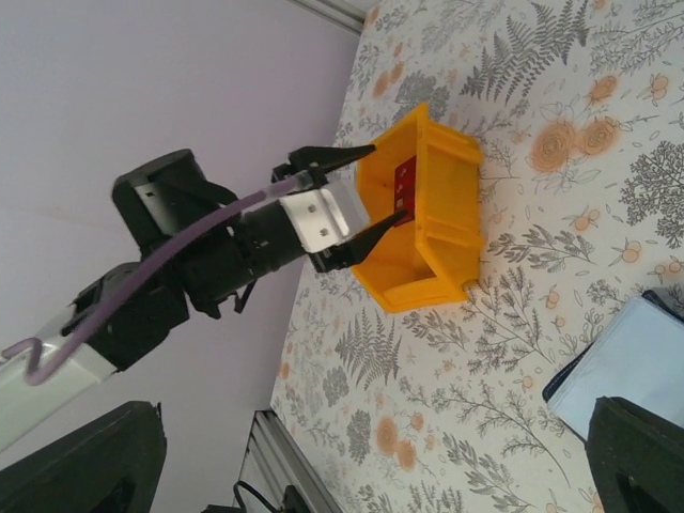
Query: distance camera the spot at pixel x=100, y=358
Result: I'd estimate 36.1 cm.
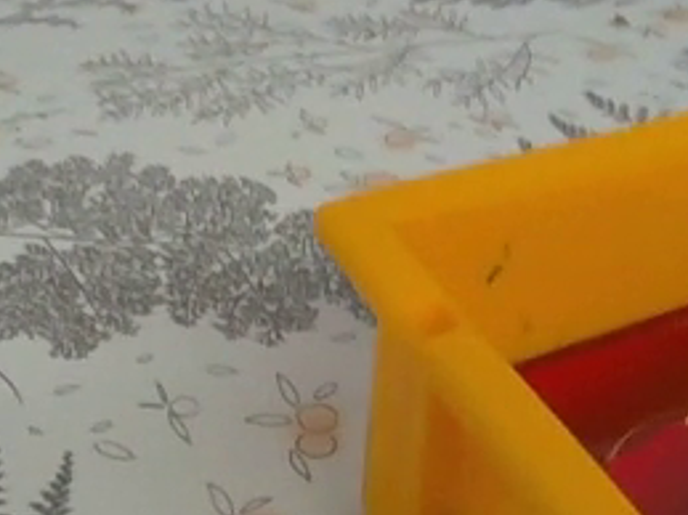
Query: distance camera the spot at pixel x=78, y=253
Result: I'd estimate 31.4 cm.
